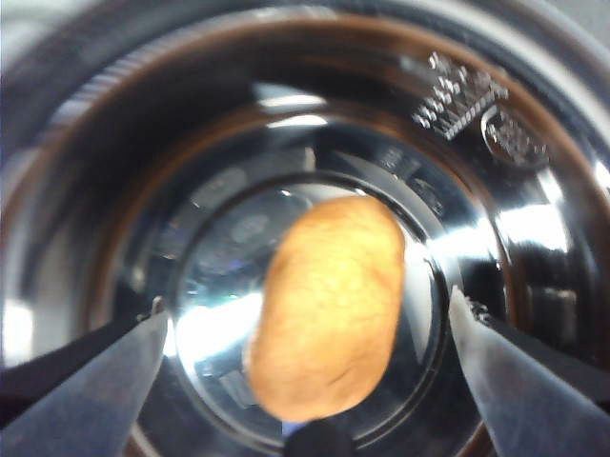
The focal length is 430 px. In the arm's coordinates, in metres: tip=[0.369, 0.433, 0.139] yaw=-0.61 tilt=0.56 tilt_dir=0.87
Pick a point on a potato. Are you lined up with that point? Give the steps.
Potato: at (329, 305)
Where the gripper would land: (310, 310)
Error right in the picture ≈ 0.006 m
Error up in the picture ≈ 0.002 m
Picture right, in the arm's axes = (cos(yaw), sin(yaw)) = (cos(-0.61), sin(-0.61)) = (0.820, -0.573)
Picture up, in the arm's axes = (-sin(yaw), cos(yaw)) = (0.573, 0.820)
Move = error right × picture right + error up × picture up = 0.006 × (0.820, -0.573) + 0.002 × (0.573, 0.820) = (0.006, -0.002) m
Target = tip + move = (0.369, 0.433) + (0.006, -0.002) = (0.375, 0.431) m
Length of the move = √(0.006² + (-0.002)²) = 0.006 m
Lined up (within 0.02 m)? 0.006 < 0.02, so yes
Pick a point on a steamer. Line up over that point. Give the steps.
Steamer: at (496, 220)
Where the gripper would land: (310, 310)
Error right in the picture ≈ 0.078 m
Error up in the picture ≈ 0.037 m
Picture right, in the arm's axes = (cos(yaw), sin(yaw)) = (cos(-0.61), sin(-0.61)) = (0.820, -0.573)
Picture up, in the arm's axes = (-sin(yaw), cos(yaw)) = (0.573, 0.820)
Move = error right × picture right + error up × picture up = 0.078 × (0.820, -0.573) + 0.037 × (0.573, 0.820) = (0.085, -0.014) m
Target = tip + move = (0.369, 0.433) + (0.085, -0.014) = (0.454, 0.419) m
Length of the move = √(0.085² + (-0.014)²) = 0.086 m
Lined up before moving (within 0.02 m)? 0.086 ≥ 0.02, so no
